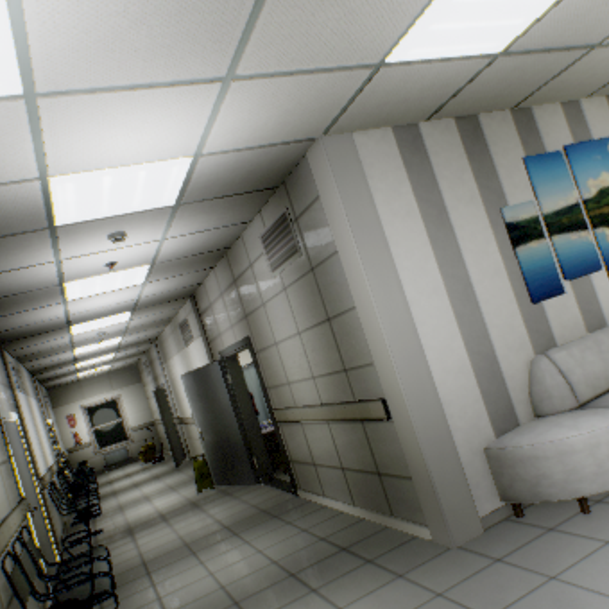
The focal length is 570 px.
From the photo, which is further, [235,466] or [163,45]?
[235,466]

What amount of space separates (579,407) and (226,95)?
361 centimetres

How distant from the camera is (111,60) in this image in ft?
8.97

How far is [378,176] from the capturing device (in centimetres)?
464

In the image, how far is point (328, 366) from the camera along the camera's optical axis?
5.51 m

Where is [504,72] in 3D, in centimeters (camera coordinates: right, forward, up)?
(153, 432, 176)

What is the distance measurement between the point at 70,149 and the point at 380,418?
2994mm

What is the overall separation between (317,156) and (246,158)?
57cm

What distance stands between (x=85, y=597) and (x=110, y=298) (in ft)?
14.5

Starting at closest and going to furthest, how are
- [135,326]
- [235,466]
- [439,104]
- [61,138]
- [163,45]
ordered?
[163,45], [61,138], [439,104], [235,466], [135,326]

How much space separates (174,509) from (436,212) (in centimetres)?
689

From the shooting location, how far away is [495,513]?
4382 mm

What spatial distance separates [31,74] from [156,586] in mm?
4860

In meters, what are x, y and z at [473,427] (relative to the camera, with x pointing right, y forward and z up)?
(1.36, 4.49, -0.98)

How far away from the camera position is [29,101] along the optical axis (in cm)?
289

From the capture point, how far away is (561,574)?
3.32m

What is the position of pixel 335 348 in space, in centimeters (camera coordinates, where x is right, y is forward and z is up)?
(30, 526, -41)

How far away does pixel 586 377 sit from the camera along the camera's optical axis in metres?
4.65

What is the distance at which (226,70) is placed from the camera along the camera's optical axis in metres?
3.12

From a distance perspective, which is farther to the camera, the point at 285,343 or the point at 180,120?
the point at 285,343

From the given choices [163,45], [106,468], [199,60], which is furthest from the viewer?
[106,468]

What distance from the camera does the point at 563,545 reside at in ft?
12.0

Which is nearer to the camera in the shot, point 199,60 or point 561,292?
point 199,60
